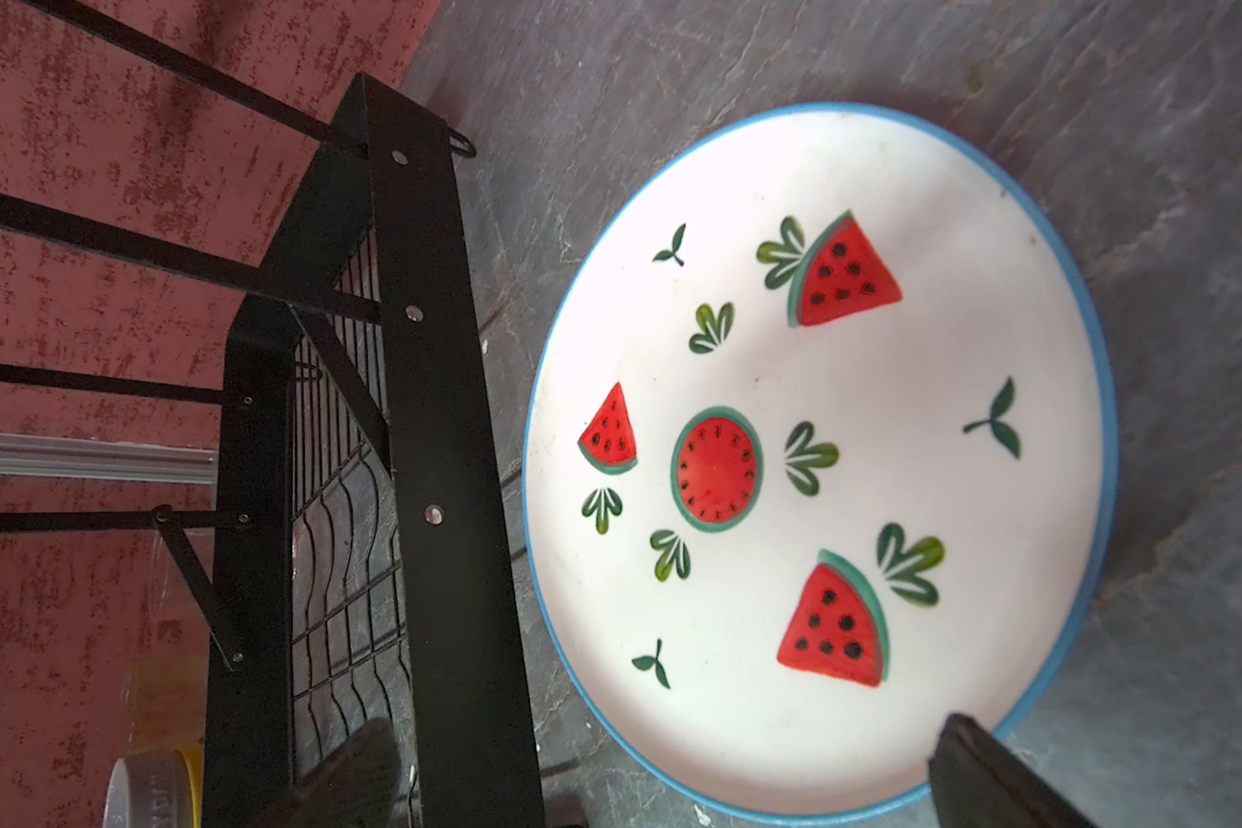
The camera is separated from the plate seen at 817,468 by 16.9 cm.
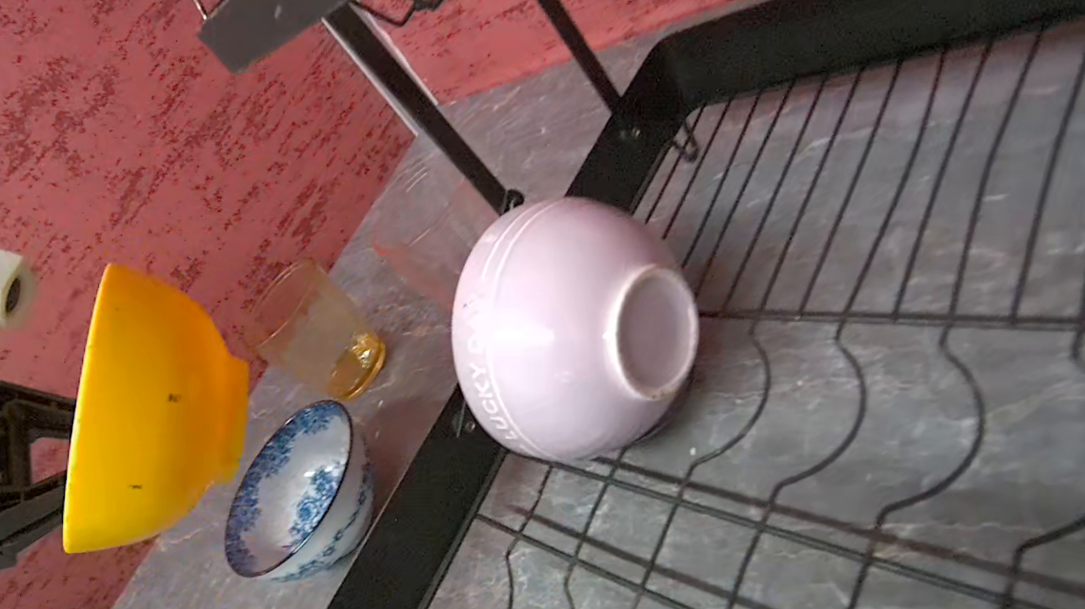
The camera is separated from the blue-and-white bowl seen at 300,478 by 46.7 cm.
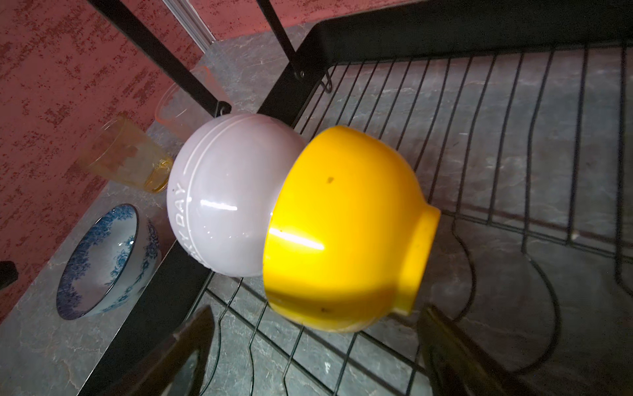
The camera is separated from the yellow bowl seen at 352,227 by 8.6 cm.
